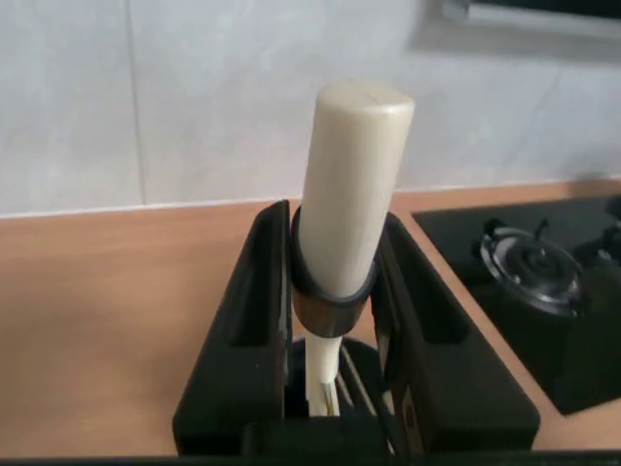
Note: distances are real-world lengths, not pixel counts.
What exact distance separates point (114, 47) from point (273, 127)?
0.278 metres

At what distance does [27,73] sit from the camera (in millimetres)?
542

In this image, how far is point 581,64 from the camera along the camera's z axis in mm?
834

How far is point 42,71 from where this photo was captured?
54.6 centimetres

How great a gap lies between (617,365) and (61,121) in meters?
0.866

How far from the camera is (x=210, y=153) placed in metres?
0.730

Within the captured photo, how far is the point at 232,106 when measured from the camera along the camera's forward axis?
2.236ft

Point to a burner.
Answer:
(531, 271)

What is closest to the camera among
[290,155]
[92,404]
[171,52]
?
[92,404]

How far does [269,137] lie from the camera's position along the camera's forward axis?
0.751 m

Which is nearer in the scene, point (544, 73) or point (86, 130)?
point (86, 130)

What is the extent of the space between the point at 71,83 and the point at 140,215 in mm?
229

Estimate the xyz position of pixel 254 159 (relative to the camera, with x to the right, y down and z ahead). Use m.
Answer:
(-0.104, -0.135, 0.775)

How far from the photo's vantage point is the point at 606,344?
57.7 centimetres

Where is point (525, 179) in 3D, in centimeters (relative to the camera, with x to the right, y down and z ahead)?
(51.6, -12.9, 102.3)

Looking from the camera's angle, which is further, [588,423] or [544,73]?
[544,73]

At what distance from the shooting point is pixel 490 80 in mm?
814

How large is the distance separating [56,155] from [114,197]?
4.60 inches
